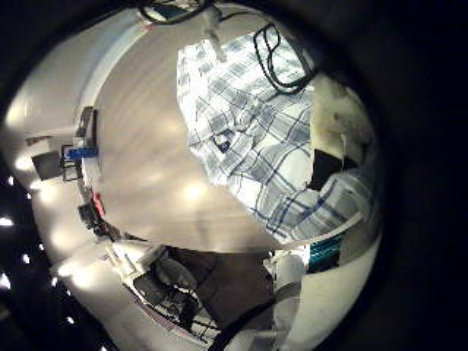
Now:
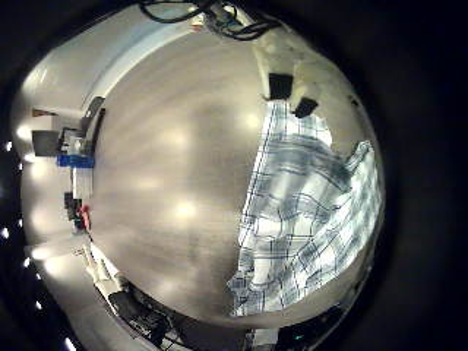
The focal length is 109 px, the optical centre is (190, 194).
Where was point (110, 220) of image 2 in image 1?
[116, 184]
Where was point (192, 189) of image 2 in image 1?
[159, 115]
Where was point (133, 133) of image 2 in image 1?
[122, 110]
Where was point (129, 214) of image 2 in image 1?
[128, 164]
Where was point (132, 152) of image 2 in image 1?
[123, 121]
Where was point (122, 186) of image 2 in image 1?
[120, 148]
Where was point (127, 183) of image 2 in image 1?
[123, 142]
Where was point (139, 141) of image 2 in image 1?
[126, 111]
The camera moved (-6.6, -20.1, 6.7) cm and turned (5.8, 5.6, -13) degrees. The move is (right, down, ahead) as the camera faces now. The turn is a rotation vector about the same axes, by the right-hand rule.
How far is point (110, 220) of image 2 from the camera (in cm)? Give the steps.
Match in image 1: (116, 184)
Lens distortion: too large to triangulate
Estimated depth ~ 39.1 cm
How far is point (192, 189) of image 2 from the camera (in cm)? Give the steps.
Match in image 1: (159, 115)
Lens distortion: too large to triangulate
Estimated depth ~ 20.5 cm
